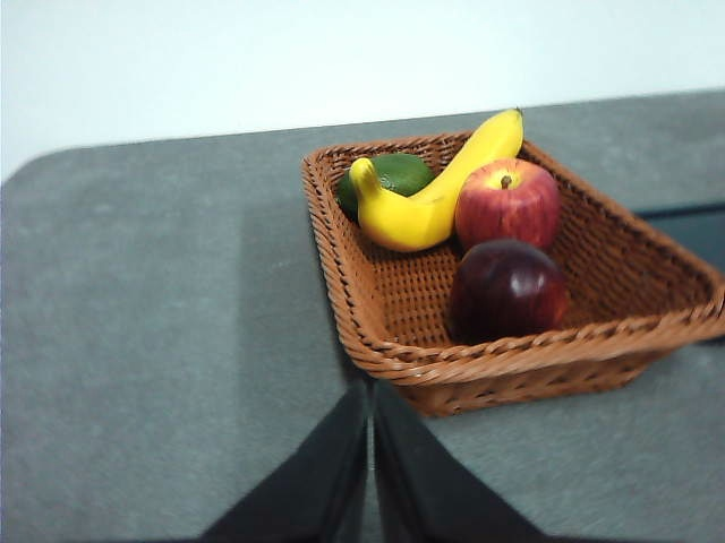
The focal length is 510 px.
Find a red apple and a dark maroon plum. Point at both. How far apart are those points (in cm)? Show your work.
Red apple: at (509, 203), depth: about 32.4 cm
Dark maroon plum: at (506, 290), depth: about 26.2 cm
Difference in the image plane: about 5.6 cm
Depth difference = 32.4 - 26.2 = 6.2 cm
Distance = sqrt(difference in the image plane^2 + depth difference^2) = sqrt(5.6^2 + 6.2^2) = 8.4 cm
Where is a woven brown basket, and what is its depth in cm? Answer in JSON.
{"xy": [374, 341], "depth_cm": 22.3}
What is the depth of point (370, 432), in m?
0.254
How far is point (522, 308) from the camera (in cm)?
26.0
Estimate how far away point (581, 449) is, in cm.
25.0
